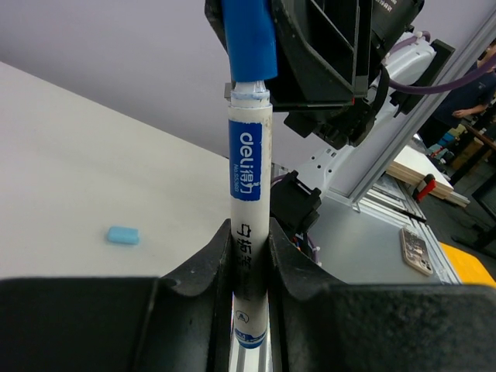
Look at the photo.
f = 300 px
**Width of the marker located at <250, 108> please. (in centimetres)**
The marker located at <250, 108> measures 1.4 centimetres across.

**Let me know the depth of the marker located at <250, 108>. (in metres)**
The marker located at <250, 108> has a depth from the camera of 0.094 metres.

